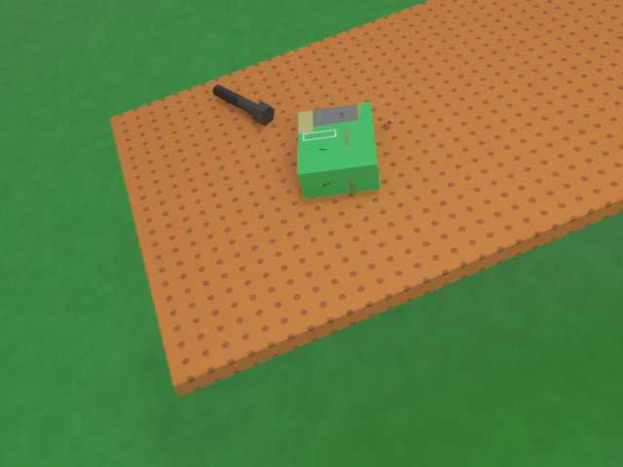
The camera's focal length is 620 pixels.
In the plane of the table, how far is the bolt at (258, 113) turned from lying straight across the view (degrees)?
44
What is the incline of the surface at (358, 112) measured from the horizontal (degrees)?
0
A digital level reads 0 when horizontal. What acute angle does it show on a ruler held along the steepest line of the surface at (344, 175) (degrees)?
90
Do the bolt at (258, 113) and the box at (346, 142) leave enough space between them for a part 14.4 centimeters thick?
no
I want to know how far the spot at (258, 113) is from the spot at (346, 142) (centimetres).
18.4
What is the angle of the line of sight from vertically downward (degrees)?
41
